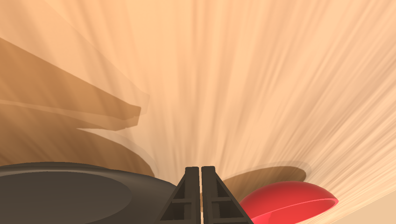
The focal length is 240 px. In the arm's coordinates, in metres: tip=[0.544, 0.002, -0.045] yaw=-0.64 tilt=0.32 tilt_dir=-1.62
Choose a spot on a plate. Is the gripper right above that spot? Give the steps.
Plate: at (79, 194)
Spot straight below the gripper: (188, 127)
Offset right in the image ≈ -0.075 m
Offset up in the image ≈ -0.047 m
Image right, in the arm's axes = (cos(yaw), sin(yaw)) = (cos(-0.64), sin(-0.64)) = (0.802, -0.597)
Image up, in the arm's axes = (-sin(yaw), cos(yaw)) = (0.597, 0.802)
Move = offset right × image right + offset up × image up = -0.075 × (0.802, -0.597) + (-0.047) × (0.597, 0.802) = (-0.088, 0.007) m
Goal = tip + move = (0.544, 0.002) + (-0.088, 0.007) = (0.456, 0.009) m
Distance to move = √((-0.088)² + 0.007²) = 0.088 m
Lined up (within 0.02 m)? 0.088 ≥ 0.02, so no
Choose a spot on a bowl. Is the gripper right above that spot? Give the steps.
Bowl: at (285, 198)
Spot straight below the gripper: (188, 127)
Offset right in the image ≈ 0.073 m
Offset up in the image ≈ -0.099 m
Image right, in the arm's axes = (cos(yaw), sin(yaw)) = (cos(-0.64), sin(-0.64)) = (0.802, -0.597)
Image up, in the arm's axes = (-sin(yaw), cos(yaw)) = (0.597, 0.802)
Move = offset right × image right + offset up × image up = 0.073 × (0.802, -0.597) + (-0.099) × (0.597, 0.802) = (-0.001, -0.123) m
Goal = tip + move = (0.544, 0.002) + (-0.001, -0.123) = (0.543, -0.121) m
Distance to move = √((-0.001)² + (-0.123)²) = 0.123 m
Lined up (within 0.02 m)? 0.123 ≥ 0.02, so no
